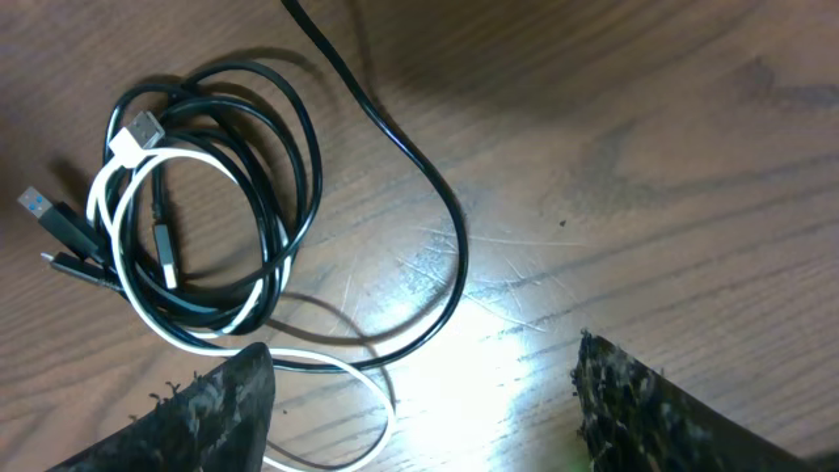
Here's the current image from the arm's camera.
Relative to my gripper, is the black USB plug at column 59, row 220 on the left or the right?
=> Left
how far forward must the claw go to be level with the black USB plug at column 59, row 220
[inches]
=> 4.4in
